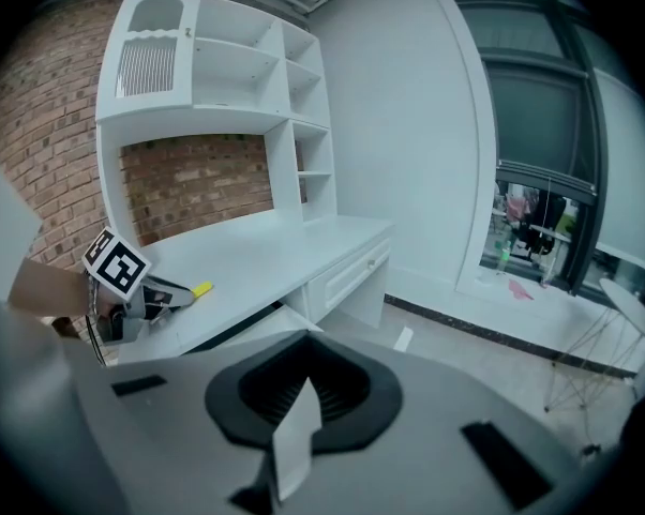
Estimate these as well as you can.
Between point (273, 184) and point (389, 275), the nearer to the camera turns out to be point (273, 184).
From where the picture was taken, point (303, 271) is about 36.6 centimetres away.
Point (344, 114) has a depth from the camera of 88.3 centimetres.
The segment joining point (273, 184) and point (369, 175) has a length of 61.6 centimetres.
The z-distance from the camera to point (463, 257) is 79.8 centimetres.
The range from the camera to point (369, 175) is 97.7 centimetres.
